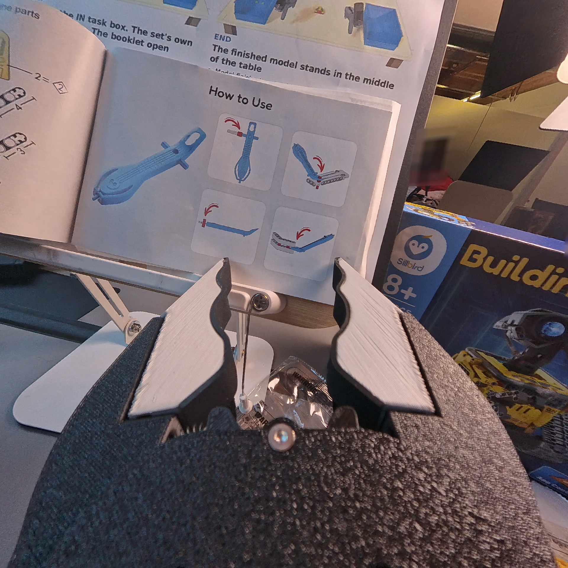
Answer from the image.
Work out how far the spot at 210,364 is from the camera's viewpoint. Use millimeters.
72 millimetres

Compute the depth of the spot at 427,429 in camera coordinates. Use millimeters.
57 millimetres

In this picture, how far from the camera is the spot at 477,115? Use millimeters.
2884 millimetres

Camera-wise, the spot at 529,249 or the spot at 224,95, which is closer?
the spot at 224,95

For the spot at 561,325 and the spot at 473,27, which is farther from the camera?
the spot at 473,27

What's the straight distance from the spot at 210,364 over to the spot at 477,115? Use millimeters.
4214 millimetres

